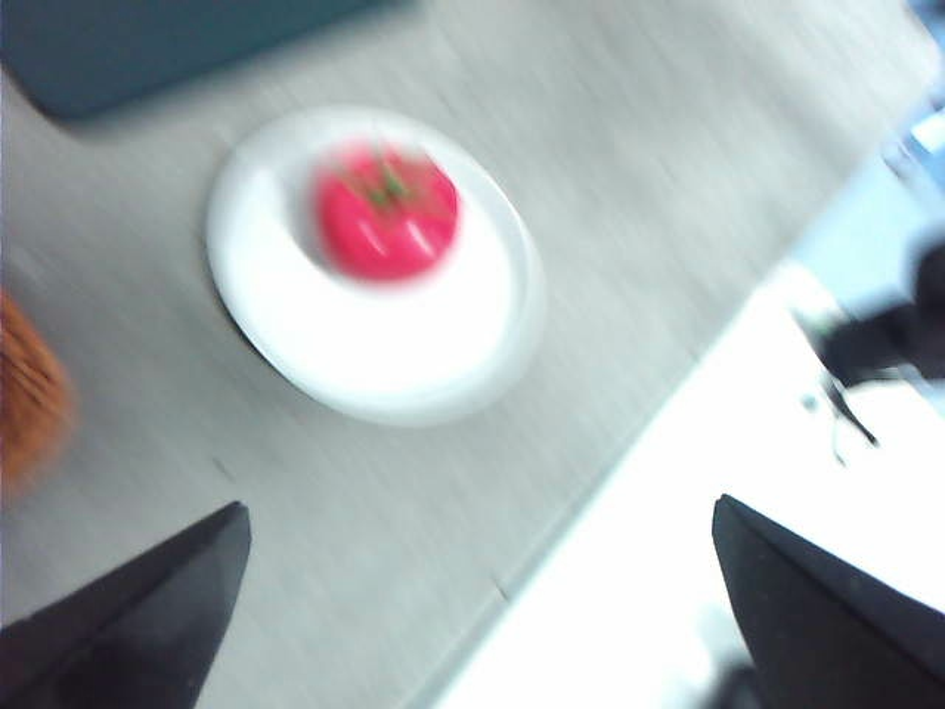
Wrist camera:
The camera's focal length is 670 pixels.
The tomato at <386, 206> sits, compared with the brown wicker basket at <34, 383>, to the right in the photo.
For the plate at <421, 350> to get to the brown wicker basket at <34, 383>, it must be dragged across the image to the left.
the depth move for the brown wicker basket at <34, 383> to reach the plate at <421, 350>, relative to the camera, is farther
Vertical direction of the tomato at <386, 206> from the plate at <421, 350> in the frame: up
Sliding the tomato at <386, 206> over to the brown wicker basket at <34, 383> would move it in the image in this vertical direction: down.
